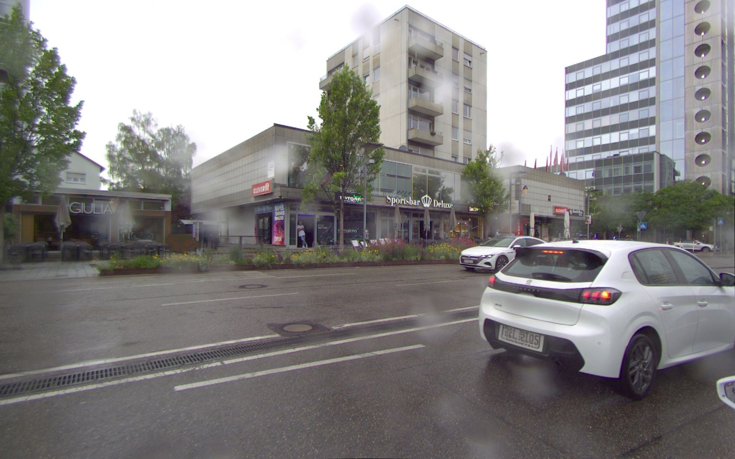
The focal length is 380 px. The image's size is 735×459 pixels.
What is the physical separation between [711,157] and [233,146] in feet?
241

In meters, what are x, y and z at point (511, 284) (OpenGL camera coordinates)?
(1.33, -0.47, -3.57)

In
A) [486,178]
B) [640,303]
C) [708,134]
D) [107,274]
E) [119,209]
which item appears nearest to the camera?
[640,303]

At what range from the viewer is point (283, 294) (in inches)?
340

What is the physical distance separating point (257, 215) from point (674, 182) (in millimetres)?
65367

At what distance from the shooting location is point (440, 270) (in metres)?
14.2

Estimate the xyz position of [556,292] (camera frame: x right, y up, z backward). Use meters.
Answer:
(1.70, -0.53, -3.45)

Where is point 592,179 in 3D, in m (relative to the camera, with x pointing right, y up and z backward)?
(44.02, 9.94, -74.62)

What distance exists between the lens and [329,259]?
51.5ft

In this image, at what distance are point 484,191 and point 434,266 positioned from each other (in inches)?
683

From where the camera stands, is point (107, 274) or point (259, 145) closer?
point (107, 274)

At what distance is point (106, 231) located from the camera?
1203 inches

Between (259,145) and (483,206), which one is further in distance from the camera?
(483,206)

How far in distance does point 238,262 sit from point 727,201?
73967 mm

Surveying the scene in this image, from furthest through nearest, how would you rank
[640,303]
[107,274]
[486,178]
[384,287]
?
[486,178] > [107,274] > [384,287] > [640,303]

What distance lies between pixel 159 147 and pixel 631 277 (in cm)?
7408

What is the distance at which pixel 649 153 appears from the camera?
222 feet

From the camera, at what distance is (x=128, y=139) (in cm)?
5822

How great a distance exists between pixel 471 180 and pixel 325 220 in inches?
521

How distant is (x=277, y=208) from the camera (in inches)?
1007

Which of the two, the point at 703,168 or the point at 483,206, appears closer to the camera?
the point at 483,206

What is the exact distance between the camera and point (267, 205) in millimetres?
26814

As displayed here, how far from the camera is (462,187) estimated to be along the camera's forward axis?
32066 mm
